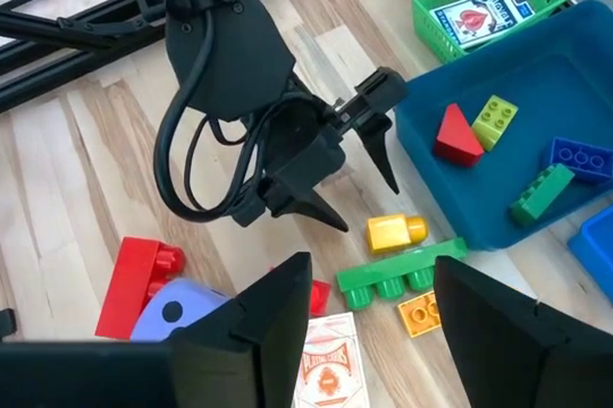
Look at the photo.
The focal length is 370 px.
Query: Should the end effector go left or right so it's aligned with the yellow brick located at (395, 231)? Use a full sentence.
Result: Relative to my fingers, the yellow brick located at (395, 231) is on my right.
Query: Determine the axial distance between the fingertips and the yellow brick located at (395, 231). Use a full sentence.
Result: Along the gripper's pointing direction, the yellow brick located at (395, 231) lies ahead of the fingertips by 9.1 inches.
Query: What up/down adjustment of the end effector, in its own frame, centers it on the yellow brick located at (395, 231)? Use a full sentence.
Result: The up/down move of the end effector in its own frame that lines it up with the yellow brick located at (395, 231) is 3.7 inches down.
